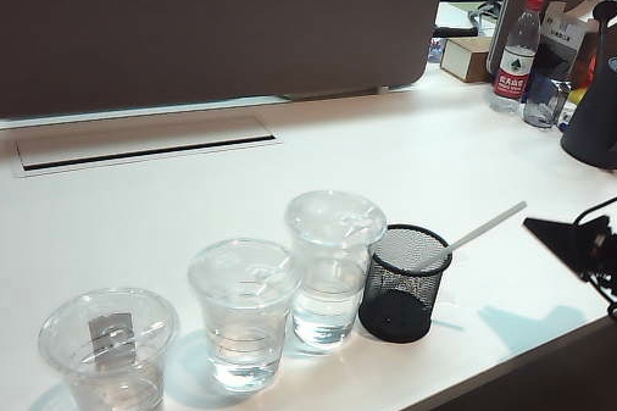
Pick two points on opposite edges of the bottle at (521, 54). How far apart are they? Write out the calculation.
True span ≈ 6.1 cm
Endpoints: (505, 49), (533, 58)
Span in pixels = √((533 - 505)² + (58 - 49)²) = 29 px
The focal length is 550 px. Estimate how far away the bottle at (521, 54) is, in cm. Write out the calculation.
Distance = focal length · true span / span in pixels = 550 · 6.1 / 29 = 115.7 cm
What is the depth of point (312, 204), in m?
0.528
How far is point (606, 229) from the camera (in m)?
0.527
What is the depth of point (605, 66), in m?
1.030
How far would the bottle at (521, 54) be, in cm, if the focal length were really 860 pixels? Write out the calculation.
Distance = focal length · true span / span in pixels = 860 · 6.1 / 29 = 180.9 cm
